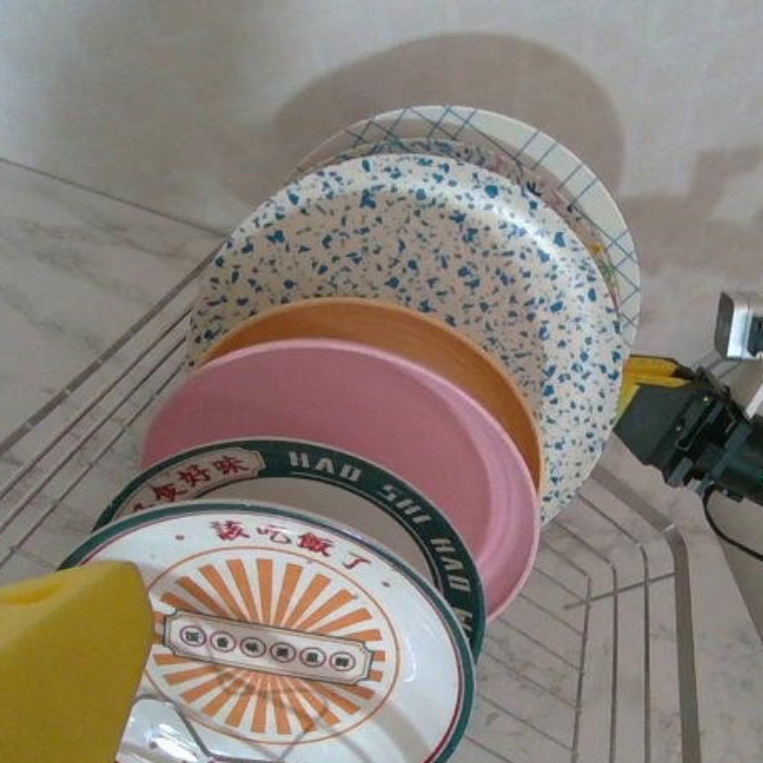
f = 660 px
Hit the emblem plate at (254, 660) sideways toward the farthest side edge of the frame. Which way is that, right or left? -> right
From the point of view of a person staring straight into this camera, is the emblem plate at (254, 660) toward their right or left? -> right
